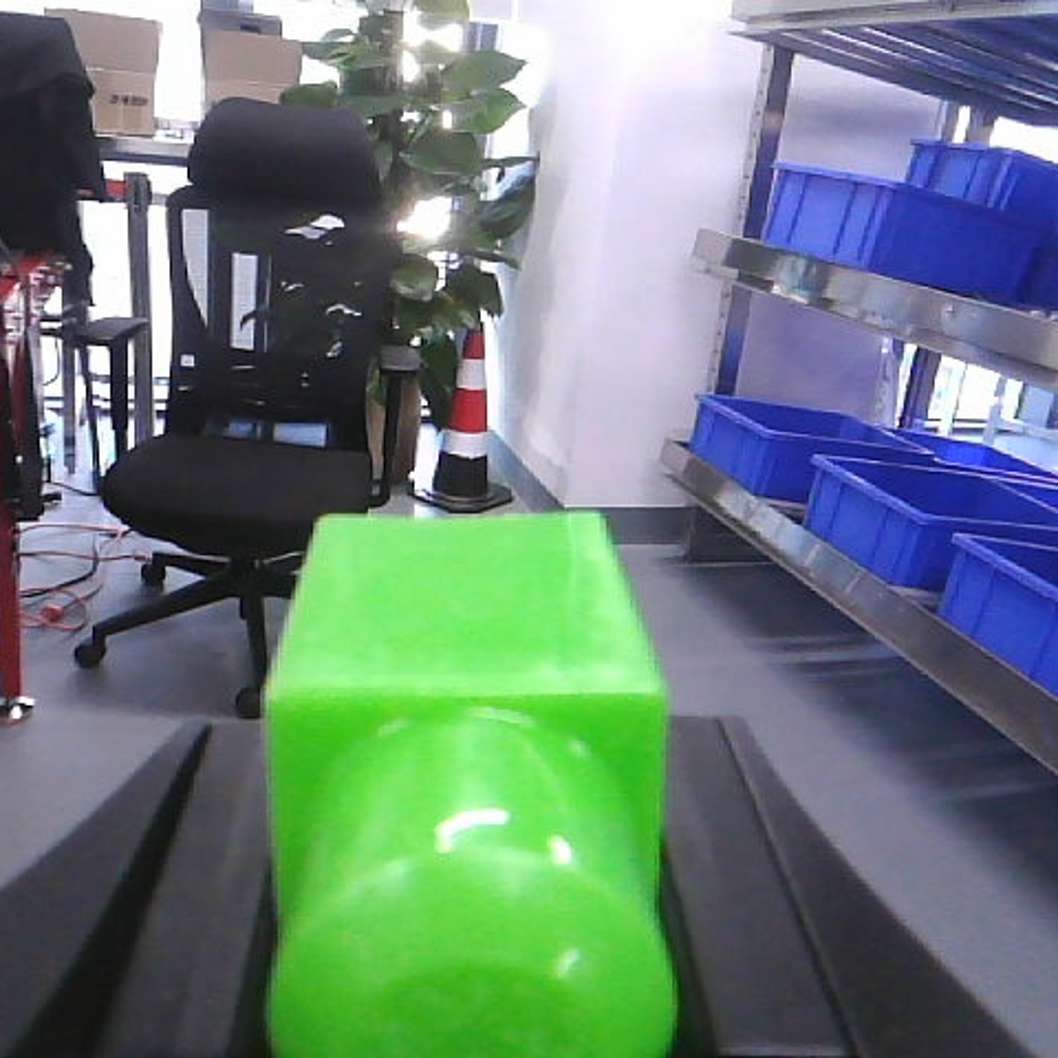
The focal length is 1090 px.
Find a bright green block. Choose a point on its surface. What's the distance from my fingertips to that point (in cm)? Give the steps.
Where the fingertips would meet: at (442, 754), depth: about 12.0 cm
Bright green block: at (466, 640), depth: about 9.4 cm
Forward = object depth - fingertip depth = 9.4 - 12.0 = -2.6 cm
Right of the fingertips: about 0.2 cm
Down from the fingertips: about -1.6 cm
Distance = sqrt(forward^2 + right^2 + down^2) = sqrt((-2.6)^2 + 0.2^2 + (-1.6)^2) = 3.1 cm
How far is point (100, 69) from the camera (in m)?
2.708
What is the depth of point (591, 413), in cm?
278.4
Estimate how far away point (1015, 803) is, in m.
2.035
